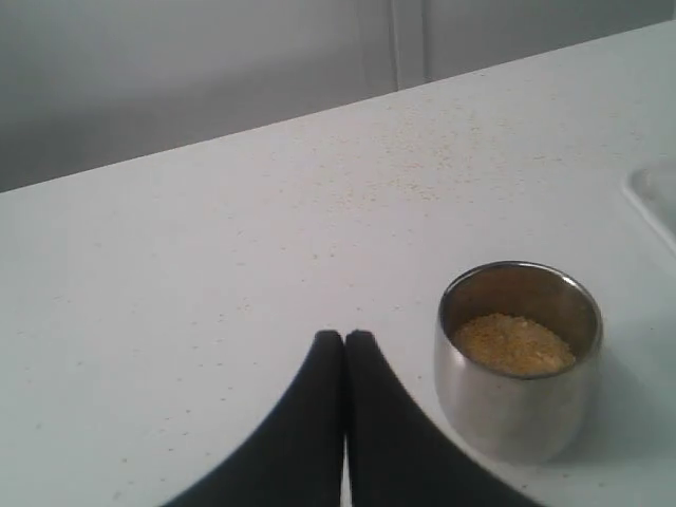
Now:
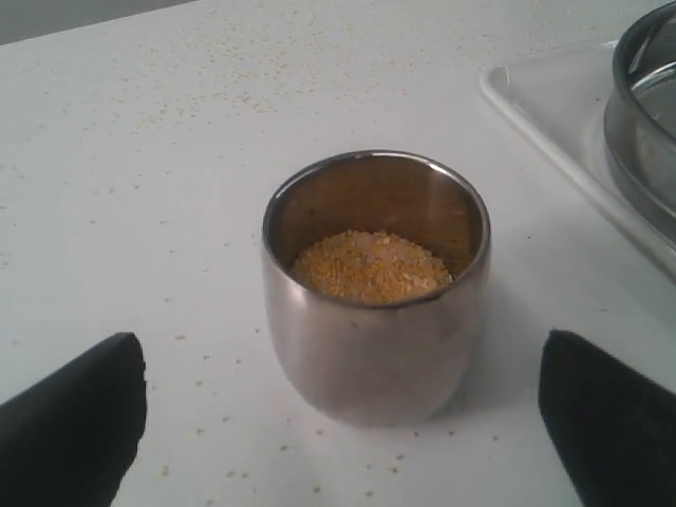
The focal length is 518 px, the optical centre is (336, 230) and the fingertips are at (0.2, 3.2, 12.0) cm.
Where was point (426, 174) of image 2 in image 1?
[558, 283]
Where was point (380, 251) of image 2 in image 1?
[519, 332]
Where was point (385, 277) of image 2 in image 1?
[521, 352]
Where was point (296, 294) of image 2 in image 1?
[458, 359]
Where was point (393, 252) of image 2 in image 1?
[529, 334]
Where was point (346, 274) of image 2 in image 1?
[492, 347]
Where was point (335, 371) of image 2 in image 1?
[481, 415]
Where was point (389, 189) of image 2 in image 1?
[529, 288]
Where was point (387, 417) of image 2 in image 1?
[516, 454]
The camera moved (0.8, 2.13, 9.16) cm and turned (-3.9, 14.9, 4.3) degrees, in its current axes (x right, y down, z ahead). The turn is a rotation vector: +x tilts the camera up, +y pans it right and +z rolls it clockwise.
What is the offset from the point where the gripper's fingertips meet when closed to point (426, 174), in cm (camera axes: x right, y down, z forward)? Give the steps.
In image 1: (558, 283)
Lens distortion: small
Corrected for the turn = (558, 283) rotated by (3.9, -14.9, -4.3) degrees = (413, 234)
Shift in y = 234 - 174 = 60 px
Pixels from centre = 234 - 230 = 4 px
Depth = (focal length × move down - pixels from centre × move ahead) / shift = (518 × 2.13 - 4 × 9.16) / 60 = (1103.34 - 36.64) / 60 = 1066.7 / 60 = 17.8 cm
Right of the camera = (x - centre x) × depth / focal length = (426 - 336) × 17.8 / 518 = 3.1 cm
Down from the camera = (y - centre y) × depth / focal length = (174 - 230) × 17.8 / 518 = -1.9 cm
From the fingertips = (right, down, depth) - fingertips = (3.1, -1.9, 17.8) - (0.2, 3.2, 12.0) = (2.9, -5.1, 5.8) cm
Between the fingers? no
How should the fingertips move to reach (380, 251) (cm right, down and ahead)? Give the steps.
In image 1: (519, 332)
Lens distortion: small
Corrected for the turn = (519, 332) rotated by (3.9, -14.9, -4.3) degrees = (382, 283)
Shift in y = 283 - 251 = 32 px
Pixels from centre = 283 - 230 = 53 px
Depth = (focal length × move down - pixels from centre × move ahead) / shift = (518 × 2.13 - 53 × 9.16) / 32 = (1103.34 - 485.48) / 32 = 617.86 / 32 = 19.3 cm
Right of the camera = (x - centre x) × depth / focal length = (380 - 336) × 19.3 / 518 = 1.6 cm
Down from the camera = (y - centre y) × depth / focal length = (251 - 230) × 19.3 / 518 = 0.8 cm
From the fingertips = (right, down, depth) - fingertips = (1.6, 0.8, 19.3) - (0.2, 3.2, 12.0) = (1.4, -2.4, 7.3) cm
Between the fingers? no
